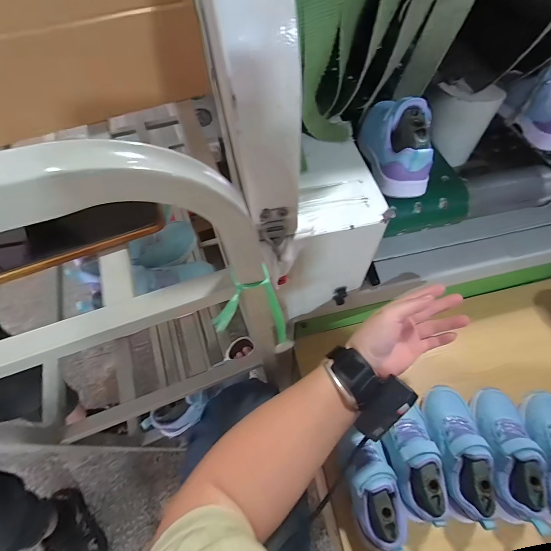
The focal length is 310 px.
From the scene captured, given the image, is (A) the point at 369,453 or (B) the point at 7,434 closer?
(B) the point at 7,434

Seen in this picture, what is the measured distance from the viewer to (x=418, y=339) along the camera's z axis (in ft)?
1.266

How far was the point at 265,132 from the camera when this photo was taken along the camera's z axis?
0.608 feet

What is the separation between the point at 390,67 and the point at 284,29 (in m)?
0.245

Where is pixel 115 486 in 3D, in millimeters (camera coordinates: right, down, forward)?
(-546, 724, 1111)

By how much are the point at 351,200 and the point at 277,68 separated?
0.169 meters

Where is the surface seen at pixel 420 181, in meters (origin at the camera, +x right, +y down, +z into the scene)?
(0.170, -0.109, 0.341)

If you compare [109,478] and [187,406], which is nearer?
[187,406]

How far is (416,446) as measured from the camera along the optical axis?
0.391 m

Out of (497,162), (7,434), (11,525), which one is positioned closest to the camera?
(7,434)

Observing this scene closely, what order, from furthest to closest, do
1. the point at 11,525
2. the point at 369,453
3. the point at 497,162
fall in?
the point at 11,525 → the point at 497,162 → the point at 369,453

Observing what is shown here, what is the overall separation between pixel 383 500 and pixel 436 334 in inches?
8.23

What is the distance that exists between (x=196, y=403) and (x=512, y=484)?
481mm

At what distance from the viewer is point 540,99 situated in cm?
37.6

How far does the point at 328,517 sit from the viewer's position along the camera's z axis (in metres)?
0.412

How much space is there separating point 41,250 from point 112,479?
39.07 inches

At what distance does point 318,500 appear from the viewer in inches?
16.53

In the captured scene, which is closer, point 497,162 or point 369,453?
point 369,453

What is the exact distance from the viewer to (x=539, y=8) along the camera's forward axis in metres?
0.296

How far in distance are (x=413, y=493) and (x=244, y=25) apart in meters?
0.503

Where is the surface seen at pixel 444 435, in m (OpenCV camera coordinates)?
(0.235, 0.221, 0.413)

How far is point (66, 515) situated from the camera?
0.968 metres

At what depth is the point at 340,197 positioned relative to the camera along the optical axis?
1.021ft
